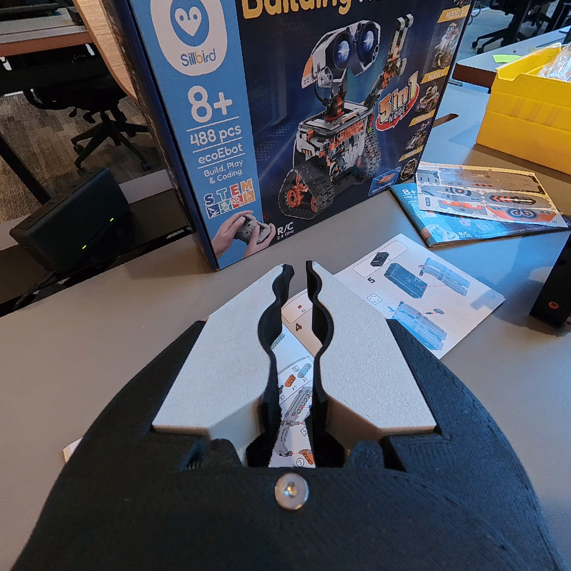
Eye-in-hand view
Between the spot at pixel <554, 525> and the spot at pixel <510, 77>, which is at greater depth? the spot at pixel <510, 77>
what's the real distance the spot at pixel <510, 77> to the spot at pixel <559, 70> around 6.0 centimetres
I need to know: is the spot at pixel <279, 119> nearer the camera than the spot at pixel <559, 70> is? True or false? true
